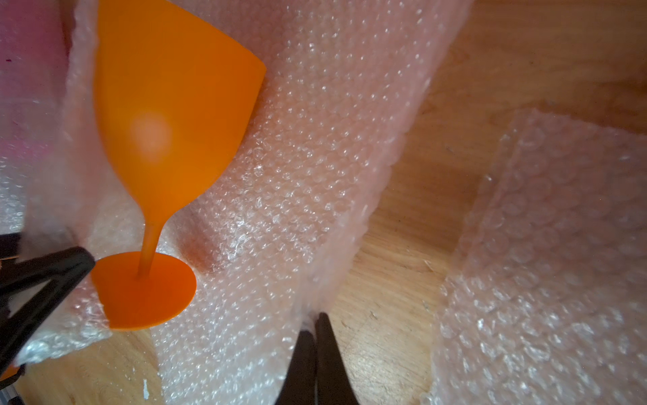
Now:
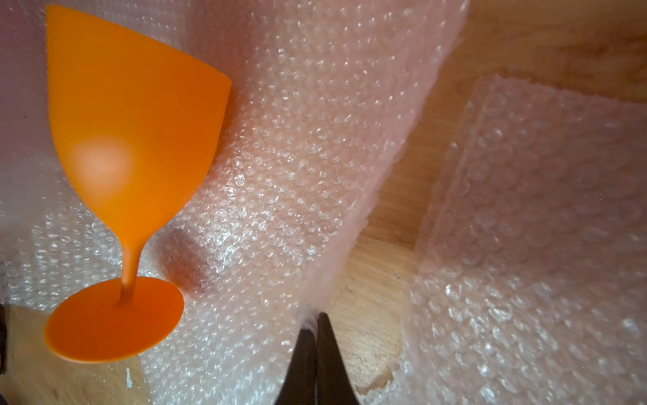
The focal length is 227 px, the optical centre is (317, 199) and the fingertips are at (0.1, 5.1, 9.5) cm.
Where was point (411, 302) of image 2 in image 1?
[441, 336]
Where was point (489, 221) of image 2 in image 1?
[525, 255]
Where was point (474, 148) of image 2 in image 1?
[510, 182]
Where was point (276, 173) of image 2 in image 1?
[294, 167]
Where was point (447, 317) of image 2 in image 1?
[479, 352]
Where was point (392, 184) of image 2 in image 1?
[421, 212]
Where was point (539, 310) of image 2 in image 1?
[579, 352]
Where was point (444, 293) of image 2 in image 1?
[476, 327]
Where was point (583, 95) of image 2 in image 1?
[628, 132]
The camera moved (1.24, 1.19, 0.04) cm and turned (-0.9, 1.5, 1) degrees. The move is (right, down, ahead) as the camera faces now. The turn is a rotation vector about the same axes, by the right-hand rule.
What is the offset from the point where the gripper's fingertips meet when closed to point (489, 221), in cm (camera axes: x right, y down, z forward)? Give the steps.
Same point in image 1: (525, 255)
Lens distortion: small
With the camera's turn undone = (525, 255) rotated by (0.9, -1.5, -1) degrees = (514, 247)
Shift in y = 247 − 221 = 26 px
Pixels from centre = 247 − 199 = 48 px
Depth = (focal length × move down − pixels from centre × move ahead) / shift = (227 × 1.19 − 48 × 0.04) / 26 = (270.13 − 1.92) / 26 = 268.21 / 26 = 10.3 cm
Right of the camera = (x − centre x) × depth / focal length = (489 − 317) × 10.3 / 227 = 7.8 cm
Down from the camera = (y − centre y) × depth / focal length = (221 − 199) × 10.3 / 227 = 1.0 cm
Offset = (right, down, depth) − fingertips = (7.8, 1.0, 10.3) − (0.1, 5.1, 9.5) = (7.7, -4.1, 0.8) cm
Is that point where the fingertips would close? no
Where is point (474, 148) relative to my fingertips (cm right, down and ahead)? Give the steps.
Same point in image 1: (510, 182)
Lens distortion: small, but non-square pixels can throw off triangulation
Depth ≈ 11.0 cm
Right of the camera ≈ 7.6 cm
Down from the camera ≈ -2.3 cm
Offset = (right, down, depth) − fingertips = (7.6, -2.3, 11.0) − (0.1, 5.1, 9.5) = (7.5, -7.4, 1.5) cm
Is that point where the fingertips would close? no
